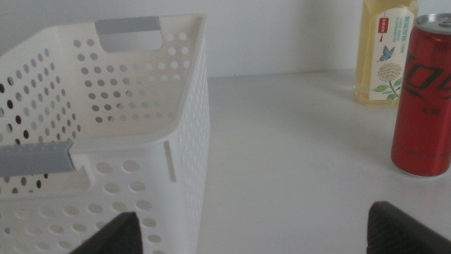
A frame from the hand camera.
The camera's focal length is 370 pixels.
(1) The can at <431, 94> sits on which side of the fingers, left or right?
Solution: Right
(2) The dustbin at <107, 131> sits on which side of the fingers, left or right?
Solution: Left
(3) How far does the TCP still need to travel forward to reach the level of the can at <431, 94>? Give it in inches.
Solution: Roughly 8 in
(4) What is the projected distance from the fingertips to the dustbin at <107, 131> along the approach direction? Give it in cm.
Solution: Roughly 35 cm
